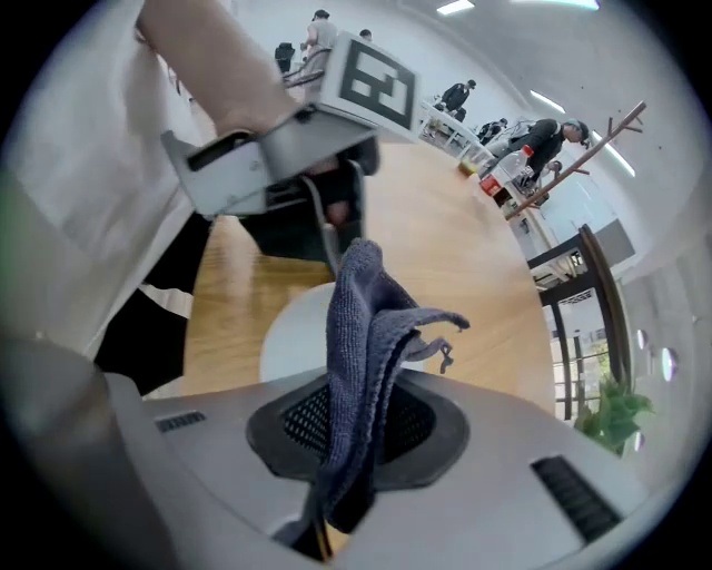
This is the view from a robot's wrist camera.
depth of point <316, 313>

Roughly 15.3 centimeters from the viewpoint.

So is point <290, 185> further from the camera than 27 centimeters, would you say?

no

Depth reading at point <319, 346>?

Point <319, 346> sits about 14.8 centimeters away.

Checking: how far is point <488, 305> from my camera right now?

Its depth is about 25.8 centimeters.

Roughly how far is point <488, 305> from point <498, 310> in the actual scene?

roughly 3.6 centimeters

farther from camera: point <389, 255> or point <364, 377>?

Point <389, 255> is further away.

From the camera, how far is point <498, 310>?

Approximately 26.6 centimeters.

